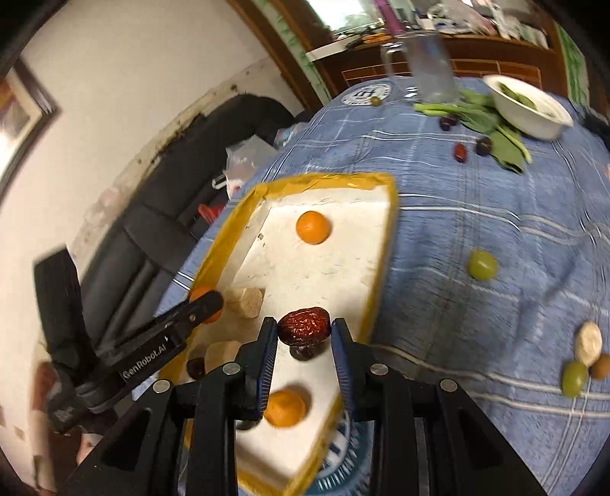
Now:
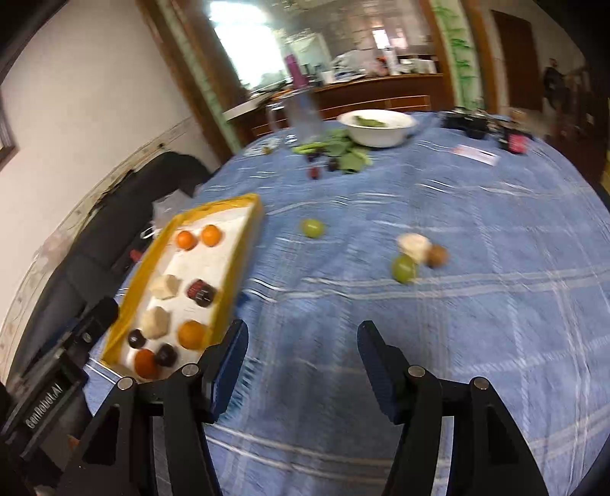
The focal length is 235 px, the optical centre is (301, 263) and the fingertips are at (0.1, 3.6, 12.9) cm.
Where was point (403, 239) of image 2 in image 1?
[585, 330]
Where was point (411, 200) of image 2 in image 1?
[593, 260]
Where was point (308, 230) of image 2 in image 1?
[477, 270]
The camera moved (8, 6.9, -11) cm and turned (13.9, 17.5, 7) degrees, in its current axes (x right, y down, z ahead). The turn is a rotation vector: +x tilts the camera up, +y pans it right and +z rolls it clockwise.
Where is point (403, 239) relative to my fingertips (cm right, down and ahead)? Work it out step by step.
In image 1: (585, 330)
Lens distortion: too large to triangulate
Depth ≈ 22.0 cm
Right of the camera ≈ 10.4 cm
Down from the camera ≈ -2.5 cm
Offset = (right, down, depth) - fingertips = (10.4, -2.5, 22.0) - (0.1, 3.6, 12.9) = (10.3, -6.1, 9.1) cm
If I closed now, would that point be between the fingertips? no
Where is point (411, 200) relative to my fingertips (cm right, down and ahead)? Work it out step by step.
In image 1: (593, 260)
Lens distortion: too large to triangulate
Depth ≈ 26.8 cm
Right of the camera ≈ 14.0 cm
Down from the camera ≈ -8.0 cm
Offset = (right, down, depth) - fingertips = (14.0, -8.0, 26.8) - (0.1, 3.6, 12.9) = (13.9, -11.6, 13.9) cm
If I closed now, would that point be between the fingertips? no
